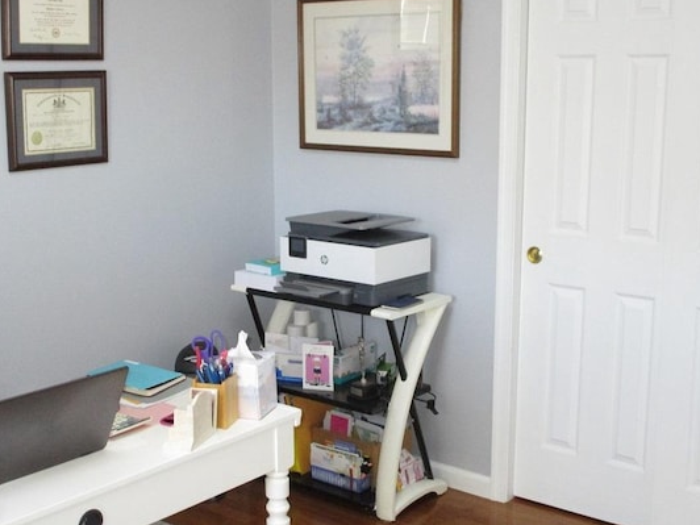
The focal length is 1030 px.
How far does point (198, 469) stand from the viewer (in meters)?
2.41

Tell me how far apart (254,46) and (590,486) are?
214 cm

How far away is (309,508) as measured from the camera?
3.82 metres

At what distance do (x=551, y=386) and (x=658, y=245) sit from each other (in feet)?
2.18

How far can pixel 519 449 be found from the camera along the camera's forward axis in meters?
3.87

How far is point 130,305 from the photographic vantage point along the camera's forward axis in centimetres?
385

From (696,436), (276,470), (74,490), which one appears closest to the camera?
(74,490)

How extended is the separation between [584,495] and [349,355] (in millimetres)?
986

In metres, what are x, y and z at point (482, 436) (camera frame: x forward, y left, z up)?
(3.89, -0.50, -0.65)

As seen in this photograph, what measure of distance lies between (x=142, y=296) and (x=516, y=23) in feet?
5.53

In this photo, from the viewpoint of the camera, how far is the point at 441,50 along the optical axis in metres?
3.75

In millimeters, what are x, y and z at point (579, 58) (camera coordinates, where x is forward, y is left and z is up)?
(3496, -774, 687)

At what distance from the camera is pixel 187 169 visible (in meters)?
3.99

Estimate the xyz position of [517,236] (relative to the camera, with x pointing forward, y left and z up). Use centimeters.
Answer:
(371, -60, 9)

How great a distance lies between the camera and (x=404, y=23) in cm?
382

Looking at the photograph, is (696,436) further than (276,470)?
Yes

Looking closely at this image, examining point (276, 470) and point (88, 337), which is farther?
point (88, 337)

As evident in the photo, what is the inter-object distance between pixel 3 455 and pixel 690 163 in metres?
2.26

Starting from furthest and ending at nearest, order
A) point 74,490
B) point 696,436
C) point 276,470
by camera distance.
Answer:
point 696,436
point 276,470
point 74,490

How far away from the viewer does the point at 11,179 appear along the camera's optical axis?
11.1ft

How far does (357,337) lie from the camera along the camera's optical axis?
4.21 metres

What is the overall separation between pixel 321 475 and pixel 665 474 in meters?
1.25

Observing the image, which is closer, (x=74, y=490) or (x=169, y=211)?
(x=74, y=490)
